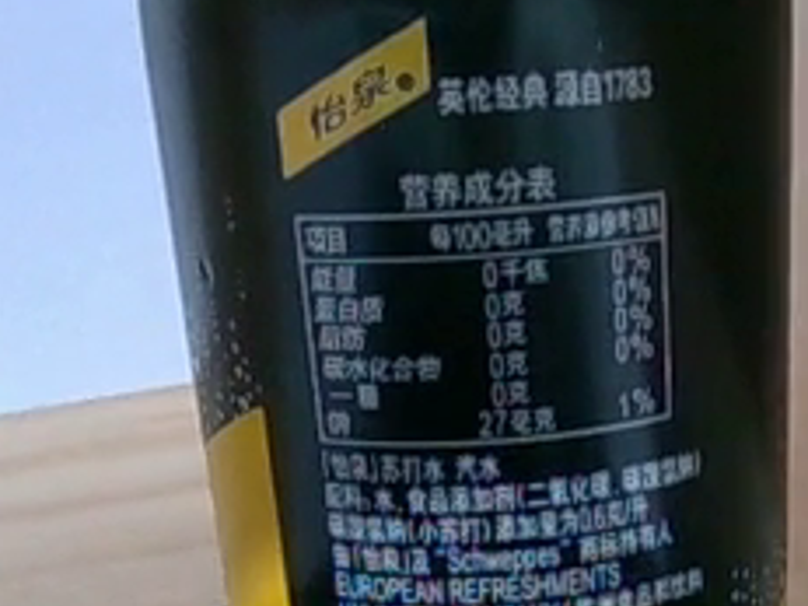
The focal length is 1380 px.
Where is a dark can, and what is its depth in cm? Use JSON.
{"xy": [470, 75], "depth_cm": 9.9}
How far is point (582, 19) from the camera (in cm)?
9.9
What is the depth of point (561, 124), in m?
0.101
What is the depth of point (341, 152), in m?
0.102
